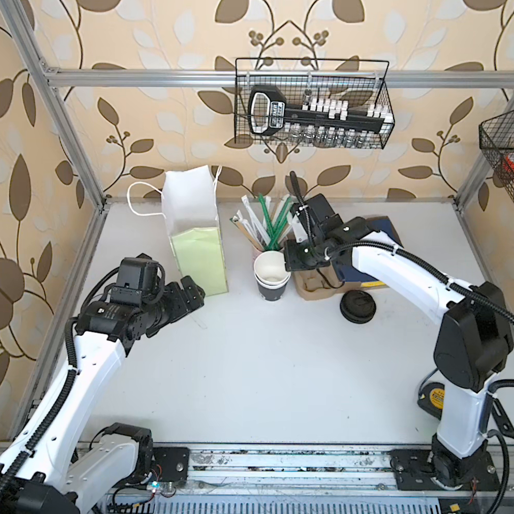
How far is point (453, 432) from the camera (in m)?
0.62
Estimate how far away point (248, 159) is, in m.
1.14
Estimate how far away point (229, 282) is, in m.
1.03
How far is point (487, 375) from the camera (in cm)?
54.2
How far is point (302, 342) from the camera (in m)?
0.93
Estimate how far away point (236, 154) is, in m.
1.12
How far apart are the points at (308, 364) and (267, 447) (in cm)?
19.7
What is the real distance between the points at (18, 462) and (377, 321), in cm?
79.1
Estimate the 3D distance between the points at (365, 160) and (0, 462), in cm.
106.4
